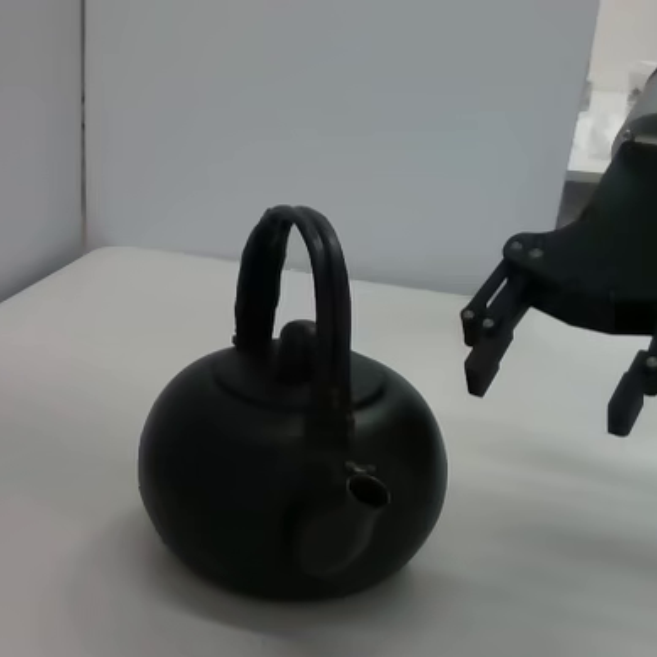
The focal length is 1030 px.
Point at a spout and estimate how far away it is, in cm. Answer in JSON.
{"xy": [336, 531], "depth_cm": 36.6}
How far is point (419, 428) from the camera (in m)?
0.425
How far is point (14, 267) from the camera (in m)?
0.792
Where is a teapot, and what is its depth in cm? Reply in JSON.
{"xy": [294, 460], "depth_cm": 39.7}
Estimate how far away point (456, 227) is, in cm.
84.0
